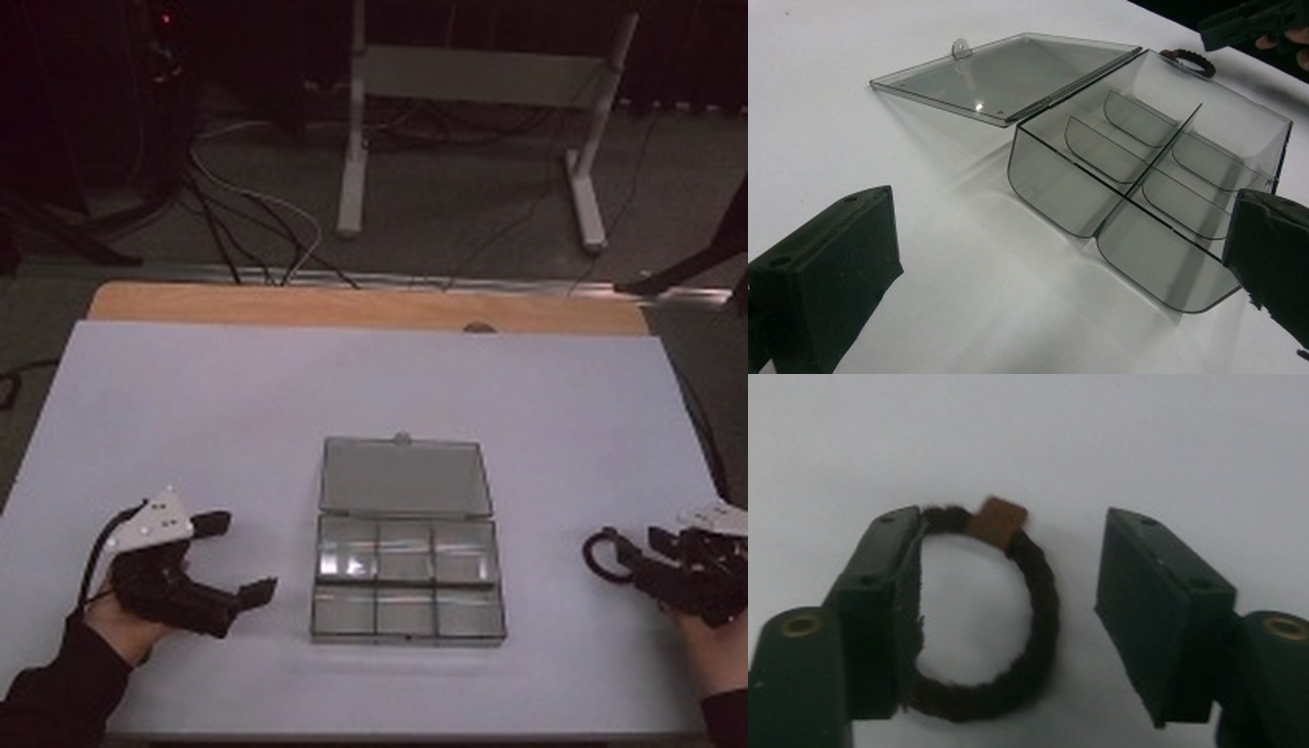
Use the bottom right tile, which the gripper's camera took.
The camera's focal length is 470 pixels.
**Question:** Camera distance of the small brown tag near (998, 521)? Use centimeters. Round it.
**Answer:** 14 centimeters.

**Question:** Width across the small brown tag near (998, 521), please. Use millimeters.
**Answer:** 14 millimeters.

